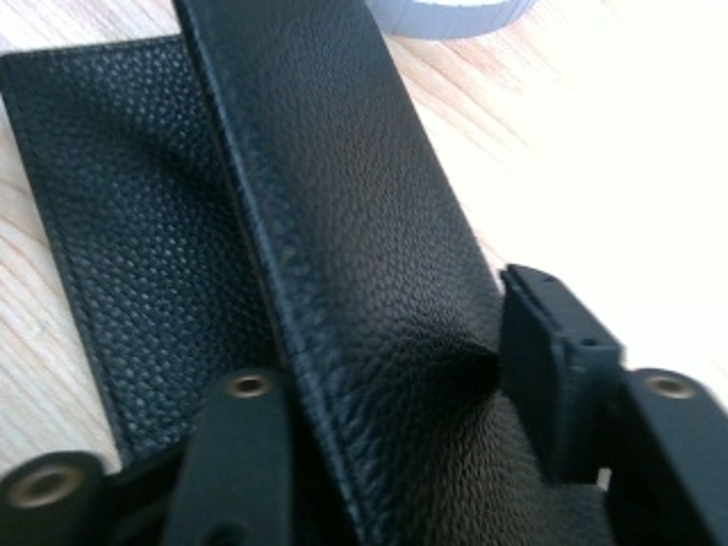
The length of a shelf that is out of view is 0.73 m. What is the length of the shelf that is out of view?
0.73 m
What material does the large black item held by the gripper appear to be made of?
It appears to be made of leather or a leather-like material.
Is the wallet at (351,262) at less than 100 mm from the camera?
yes
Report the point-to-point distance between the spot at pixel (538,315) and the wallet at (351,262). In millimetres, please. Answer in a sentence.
I get 31 mm.
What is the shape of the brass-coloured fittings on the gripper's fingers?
The fittings are round.
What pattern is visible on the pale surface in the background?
A streaked wood grain.
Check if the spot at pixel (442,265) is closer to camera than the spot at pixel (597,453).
no
